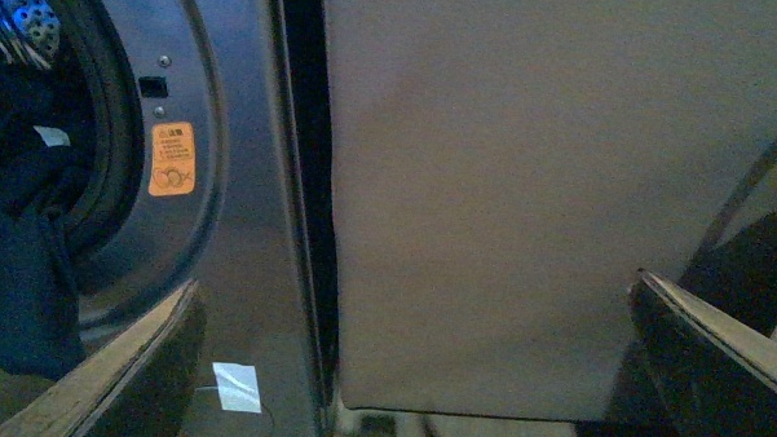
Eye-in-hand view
<question>Forward distance along the gripper's axis, fingertips to the washing machine @ (228,87), in centimetres?</question>
<answer>24</answer>
<question>What lateral offset separates the washing machine @ (228,87) from the gripper's fingertips, in centimetres? Use signs: + is right.</question>
<answer>-10</answer>
